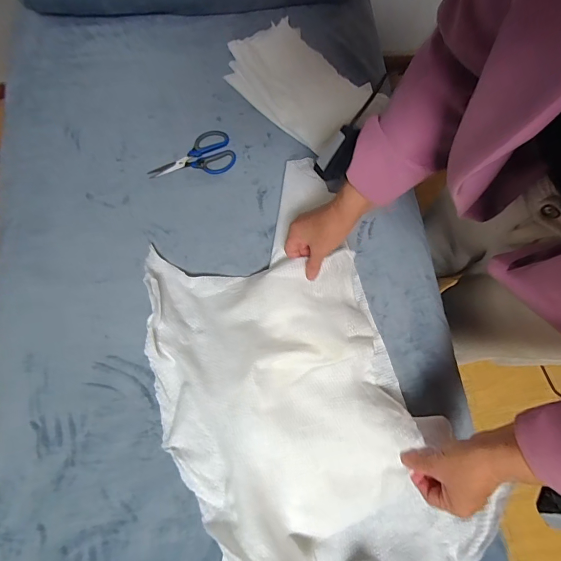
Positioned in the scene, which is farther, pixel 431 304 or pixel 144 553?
pixel 431 304

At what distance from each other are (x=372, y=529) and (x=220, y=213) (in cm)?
49.3

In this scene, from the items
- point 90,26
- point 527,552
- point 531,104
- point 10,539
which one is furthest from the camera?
point 527,552

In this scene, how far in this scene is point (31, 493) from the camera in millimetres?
492

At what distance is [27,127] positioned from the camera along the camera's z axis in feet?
1.909

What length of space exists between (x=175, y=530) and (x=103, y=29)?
0.800m

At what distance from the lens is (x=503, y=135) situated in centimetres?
25.1

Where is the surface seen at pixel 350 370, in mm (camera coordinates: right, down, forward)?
(101, 128, 544)

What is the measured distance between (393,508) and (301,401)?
6.98 inches

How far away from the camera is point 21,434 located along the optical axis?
50.5 cm

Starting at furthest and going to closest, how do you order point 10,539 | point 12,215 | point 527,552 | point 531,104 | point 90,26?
point 527,552 > point 90,26 > point 12,215 > point 10,539 > point 531,104

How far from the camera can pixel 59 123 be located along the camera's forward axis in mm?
581

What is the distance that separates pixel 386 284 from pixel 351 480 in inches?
10.97

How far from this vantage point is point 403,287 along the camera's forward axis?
0.590 meters

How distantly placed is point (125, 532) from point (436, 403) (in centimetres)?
45.3

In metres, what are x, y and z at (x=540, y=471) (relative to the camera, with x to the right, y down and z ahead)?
(0.242, 0.177, 0.361)

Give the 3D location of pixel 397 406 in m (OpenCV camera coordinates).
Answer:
(0.156, 0.166, 0.507)

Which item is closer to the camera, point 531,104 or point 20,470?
point 531,104

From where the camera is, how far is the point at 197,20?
25.08 inches

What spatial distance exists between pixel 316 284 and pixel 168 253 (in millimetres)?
236

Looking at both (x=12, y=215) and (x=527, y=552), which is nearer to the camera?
(x=12, y=215)

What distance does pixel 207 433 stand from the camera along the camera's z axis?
508mm

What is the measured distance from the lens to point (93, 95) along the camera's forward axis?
0.594 m
